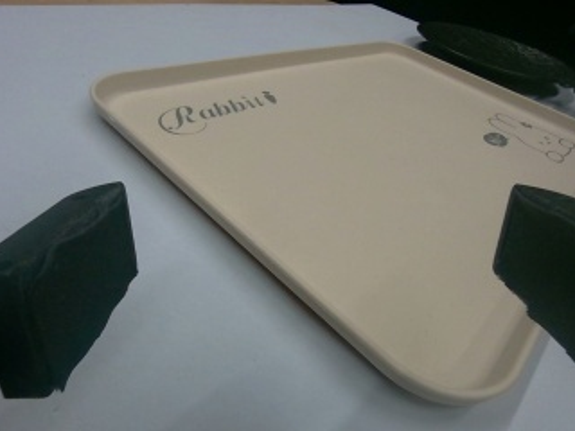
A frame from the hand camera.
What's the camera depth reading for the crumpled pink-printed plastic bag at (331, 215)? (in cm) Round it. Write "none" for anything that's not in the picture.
none
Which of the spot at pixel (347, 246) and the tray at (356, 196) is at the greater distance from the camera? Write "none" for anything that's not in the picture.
The tray at (356, 196)
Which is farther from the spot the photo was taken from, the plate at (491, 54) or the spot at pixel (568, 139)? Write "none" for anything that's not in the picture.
The plate at (491, 54)
